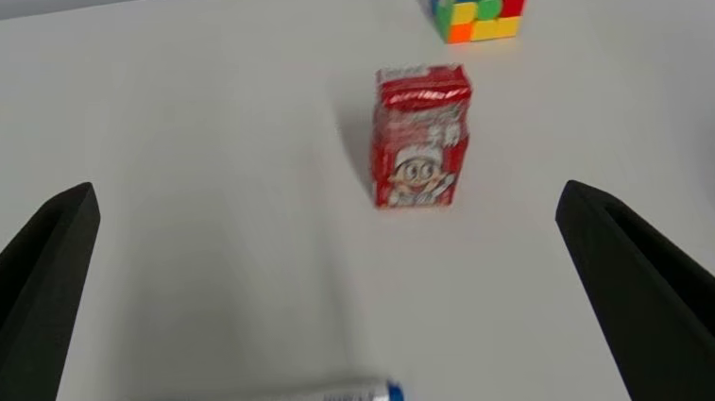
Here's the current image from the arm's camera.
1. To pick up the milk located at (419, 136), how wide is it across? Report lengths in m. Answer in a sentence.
The breadth of the milk located at (419, 136) is about 0.053 m.
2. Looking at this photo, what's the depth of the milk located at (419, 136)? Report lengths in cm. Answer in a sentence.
Seen from the camera, the milk located at (419, 136) lies at a depth of 33.6 cm.
